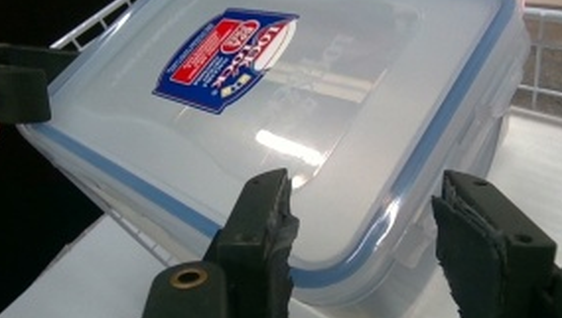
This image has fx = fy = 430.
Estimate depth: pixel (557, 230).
13.8 inches

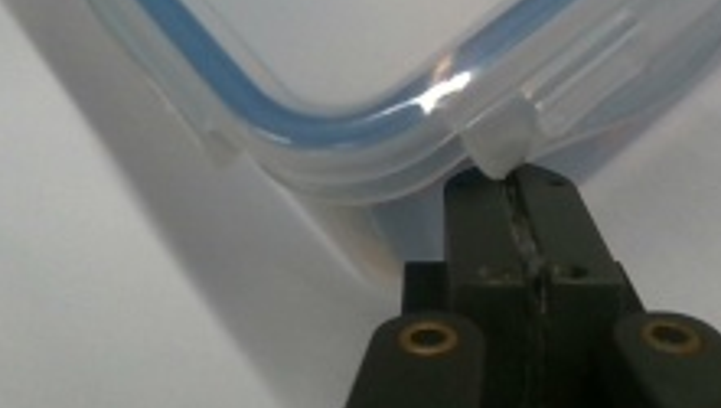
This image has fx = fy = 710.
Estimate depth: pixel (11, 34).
8.3 inches

